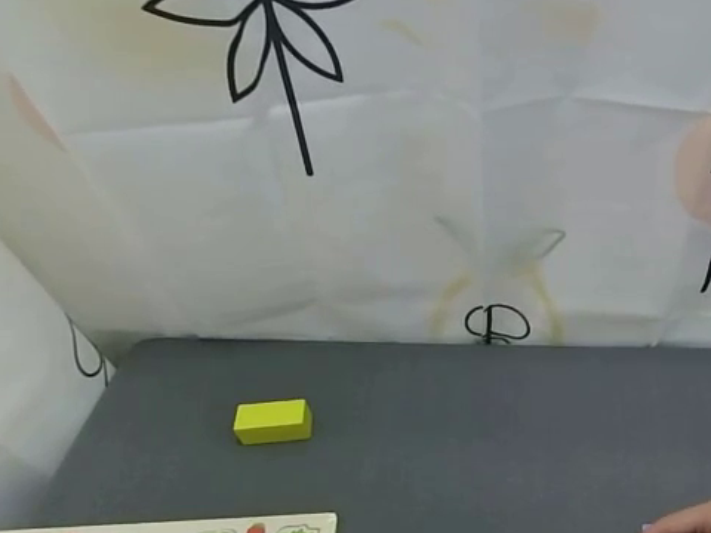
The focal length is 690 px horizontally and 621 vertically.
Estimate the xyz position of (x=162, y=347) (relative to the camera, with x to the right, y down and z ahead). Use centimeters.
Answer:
(-19.6, 9.8, 79.4)

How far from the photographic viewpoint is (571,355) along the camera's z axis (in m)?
0.675

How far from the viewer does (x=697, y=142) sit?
18.95 inches

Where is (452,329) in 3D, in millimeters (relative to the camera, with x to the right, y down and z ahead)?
(99, 71, 708)

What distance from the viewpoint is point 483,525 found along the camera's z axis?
53.4cm

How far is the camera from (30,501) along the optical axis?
0.647m

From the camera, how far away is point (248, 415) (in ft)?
2.132

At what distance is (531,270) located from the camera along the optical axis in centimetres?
62.8

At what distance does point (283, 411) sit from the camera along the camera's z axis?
0.641 m

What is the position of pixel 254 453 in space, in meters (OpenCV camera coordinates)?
(-0.089, 0.187, 0.647)

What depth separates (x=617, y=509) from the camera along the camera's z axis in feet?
1.704

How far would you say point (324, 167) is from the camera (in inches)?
23.15
